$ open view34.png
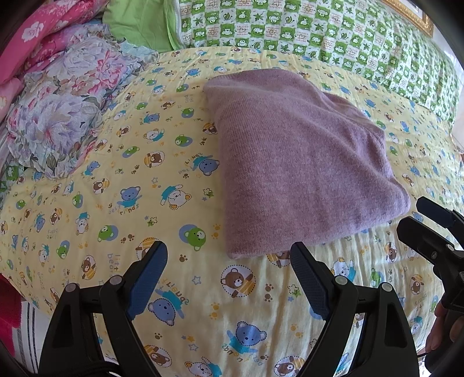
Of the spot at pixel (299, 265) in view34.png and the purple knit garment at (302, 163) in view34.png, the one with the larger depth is the purple knit garment at (302, 163) in view34.png.
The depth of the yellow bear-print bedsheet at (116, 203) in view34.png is 194 mm.
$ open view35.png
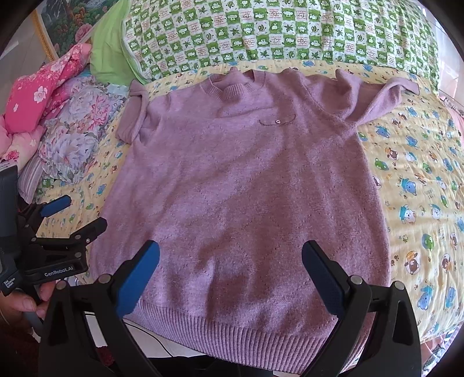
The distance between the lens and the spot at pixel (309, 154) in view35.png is 257 mm.
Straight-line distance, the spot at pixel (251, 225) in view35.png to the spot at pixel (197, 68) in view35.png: 558 mm.
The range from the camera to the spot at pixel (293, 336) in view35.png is 130 mm.
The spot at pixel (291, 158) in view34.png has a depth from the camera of 148 mm.
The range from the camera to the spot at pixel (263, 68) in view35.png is 416 mm.
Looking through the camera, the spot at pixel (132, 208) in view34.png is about 190 mm away.
